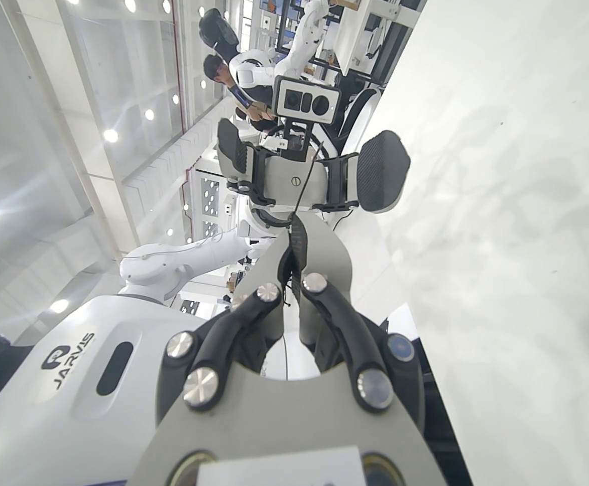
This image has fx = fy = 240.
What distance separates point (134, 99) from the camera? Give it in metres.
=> Approx. 3.81 meters
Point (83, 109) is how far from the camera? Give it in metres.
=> Approx. 2.82 meters
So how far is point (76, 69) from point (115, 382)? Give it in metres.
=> Approx. 3.85 meters
